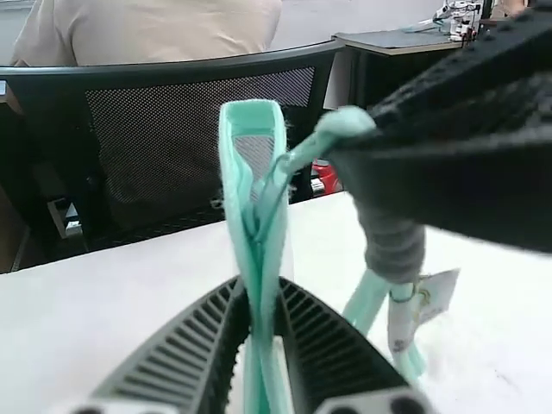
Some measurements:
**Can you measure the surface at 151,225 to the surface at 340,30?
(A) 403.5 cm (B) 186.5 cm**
(B)

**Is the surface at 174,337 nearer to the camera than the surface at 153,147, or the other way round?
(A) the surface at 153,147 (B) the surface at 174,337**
(B)

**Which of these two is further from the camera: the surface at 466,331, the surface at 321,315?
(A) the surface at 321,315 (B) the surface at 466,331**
(B)

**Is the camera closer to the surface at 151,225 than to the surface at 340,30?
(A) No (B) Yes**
(B)

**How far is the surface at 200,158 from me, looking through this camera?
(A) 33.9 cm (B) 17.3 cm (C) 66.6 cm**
(C)

